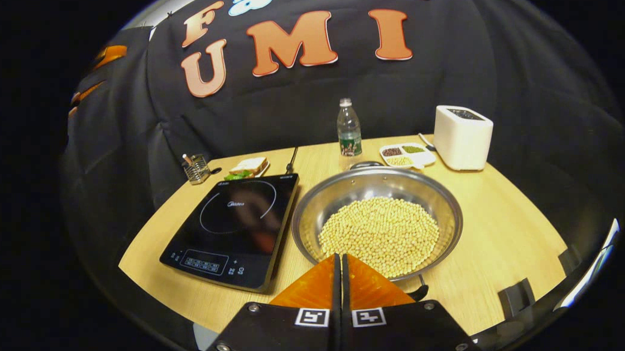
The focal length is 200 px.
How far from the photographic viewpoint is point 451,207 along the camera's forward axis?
231mm

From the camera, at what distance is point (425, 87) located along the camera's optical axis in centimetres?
62.3

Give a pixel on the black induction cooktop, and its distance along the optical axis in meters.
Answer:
(233, 225), 0.314 meters

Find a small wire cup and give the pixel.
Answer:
(196, 168)

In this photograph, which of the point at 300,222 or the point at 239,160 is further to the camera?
the point at 239,160

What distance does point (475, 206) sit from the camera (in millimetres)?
280

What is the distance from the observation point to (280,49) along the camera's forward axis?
1.986 ft

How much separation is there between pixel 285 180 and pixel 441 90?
2.494 feet

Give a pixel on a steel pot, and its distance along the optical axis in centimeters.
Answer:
(314, 205), 32.6 centimeters

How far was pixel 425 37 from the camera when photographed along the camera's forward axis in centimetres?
48.8

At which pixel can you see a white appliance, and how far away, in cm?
(463, 137), 34.6 cm

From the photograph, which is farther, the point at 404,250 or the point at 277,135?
the point at 277,135

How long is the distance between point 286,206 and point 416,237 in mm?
227

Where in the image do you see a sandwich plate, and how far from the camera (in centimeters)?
(249, 166), 60.0 centimeters

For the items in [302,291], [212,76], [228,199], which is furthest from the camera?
[212,76]

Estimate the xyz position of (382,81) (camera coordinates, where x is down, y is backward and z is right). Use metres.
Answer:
(-0.432, -0.648, 0.267)

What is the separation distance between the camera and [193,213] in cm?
37.2

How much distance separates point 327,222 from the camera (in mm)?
321

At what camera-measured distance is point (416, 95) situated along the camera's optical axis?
0.651m

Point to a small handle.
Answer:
(366, 164)

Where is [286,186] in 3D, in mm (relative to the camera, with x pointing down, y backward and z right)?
(27, -400, -54)

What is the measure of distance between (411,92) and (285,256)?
791 millimetres

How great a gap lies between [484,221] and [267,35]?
3.151 feet
